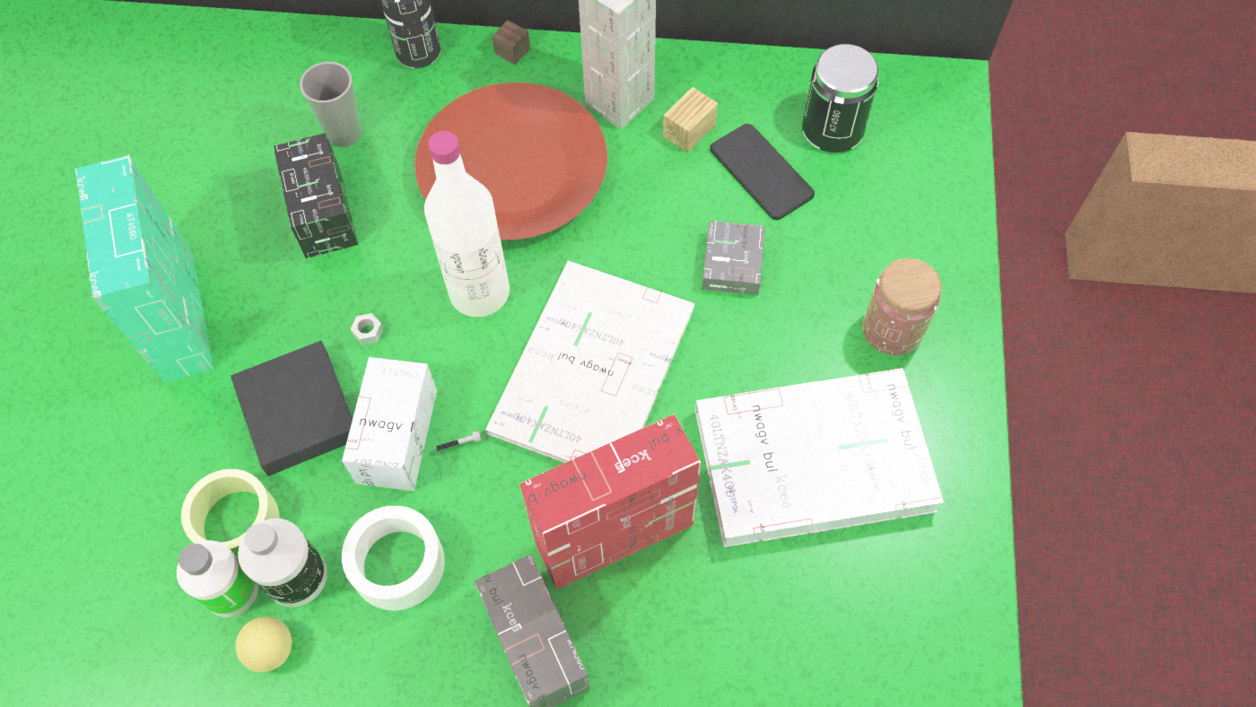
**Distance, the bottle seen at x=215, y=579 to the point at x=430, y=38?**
Roughly 0.77 metres.

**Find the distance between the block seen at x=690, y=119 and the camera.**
It's about 1.52 metres away.

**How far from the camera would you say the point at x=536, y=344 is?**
It's about 1.41 metres away.

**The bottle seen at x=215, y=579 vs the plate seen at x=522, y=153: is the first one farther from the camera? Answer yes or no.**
no

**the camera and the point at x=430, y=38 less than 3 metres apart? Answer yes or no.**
yes

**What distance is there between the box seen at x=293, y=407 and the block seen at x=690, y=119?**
Close to 0.62 metres.

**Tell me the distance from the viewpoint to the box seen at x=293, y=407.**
That's 1.36 metres.

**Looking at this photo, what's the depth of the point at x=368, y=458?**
Looks like 1.28 metres.

